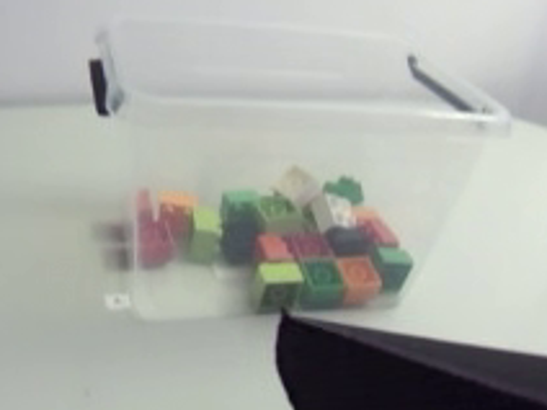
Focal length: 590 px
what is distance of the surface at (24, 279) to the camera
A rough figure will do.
42 cm
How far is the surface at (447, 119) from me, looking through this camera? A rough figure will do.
37 cm
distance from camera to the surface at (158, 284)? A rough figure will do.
40 cm
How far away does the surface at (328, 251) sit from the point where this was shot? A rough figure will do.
42 cm
